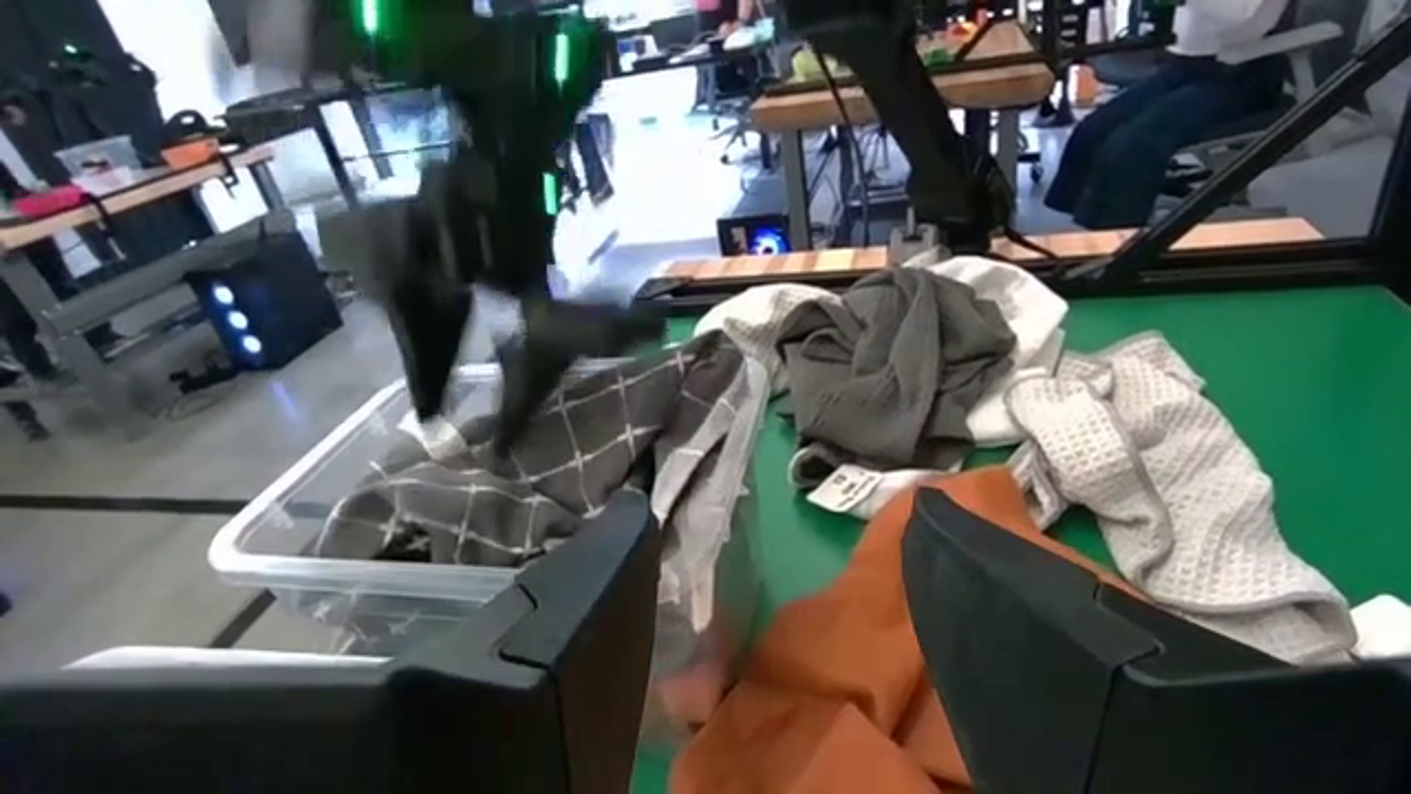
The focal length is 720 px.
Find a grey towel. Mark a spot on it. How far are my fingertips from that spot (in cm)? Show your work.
Where the fingertips would meet: pixel (778, 529), depth ≈ 11.0 cm
Grey towel: pixel (898, 351), depth ≈ 54.8 cm
Ahead = object depth - fingertip depth = 54.8 - 11.0 = 43.8 cm
Right of the fingertips ≈ 13.2 cm
Down from the fingertips ≈ -5.9 cm
Total distance = √(ahead² + right² + down²) = √(43.8² + 13.2² + (-5.9)²) = 46.1 cm
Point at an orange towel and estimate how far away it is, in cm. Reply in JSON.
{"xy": [825, 726], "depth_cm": 34.9}
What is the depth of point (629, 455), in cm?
37.9
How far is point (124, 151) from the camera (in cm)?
326.2
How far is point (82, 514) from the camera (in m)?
2.481
